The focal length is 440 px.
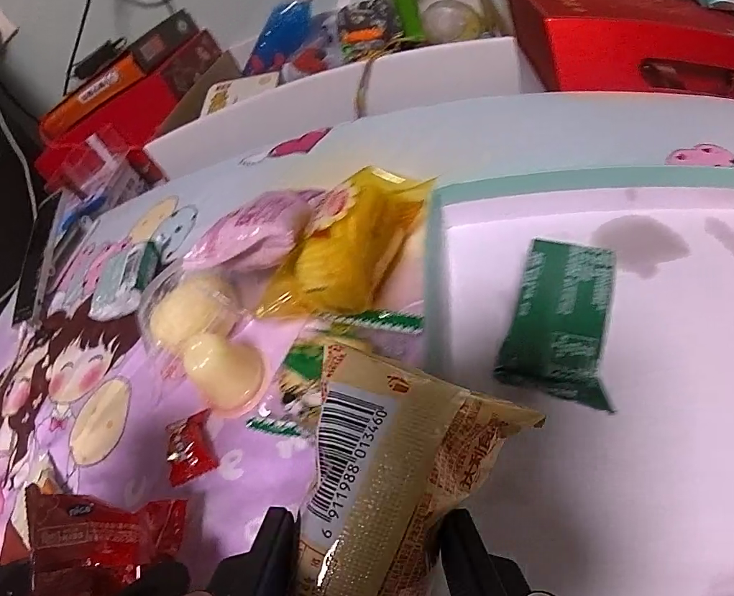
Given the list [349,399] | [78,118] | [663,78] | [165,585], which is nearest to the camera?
[349,399]

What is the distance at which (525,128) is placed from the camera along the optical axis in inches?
12.07

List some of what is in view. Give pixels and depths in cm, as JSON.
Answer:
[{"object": "gold crinkly snack packet", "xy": [391, 484], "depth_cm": 9.3}, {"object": "white teal-rimmed tray", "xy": [679, 543], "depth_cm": 11.9}]

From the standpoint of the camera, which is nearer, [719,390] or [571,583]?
[571,583]

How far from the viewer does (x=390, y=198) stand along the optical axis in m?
0.235

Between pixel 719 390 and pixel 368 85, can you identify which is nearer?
pixel 719 390

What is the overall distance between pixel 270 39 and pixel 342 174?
39.8 cm

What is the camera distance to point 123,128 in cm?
55.3

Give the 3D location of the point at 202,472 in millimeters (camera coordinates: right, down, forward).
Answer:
(-86, 87, 203)

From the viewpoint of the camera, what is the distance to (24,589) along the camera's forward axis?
123mm

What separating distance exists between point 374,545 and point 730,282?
0.732ft

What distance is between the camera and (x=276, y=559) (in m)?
0.085

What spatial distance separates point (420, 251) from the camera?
0.255m

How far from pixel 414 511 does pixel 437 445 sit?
0.64 inches

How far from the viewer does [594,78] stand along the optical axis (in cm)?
36.1

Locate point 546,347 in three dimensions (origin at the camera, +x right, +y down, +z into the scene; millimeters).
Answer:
(71, 17, 164)

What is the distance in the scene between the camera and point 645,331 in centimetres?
17.9

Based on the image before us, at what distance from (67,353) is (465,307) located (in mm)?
328
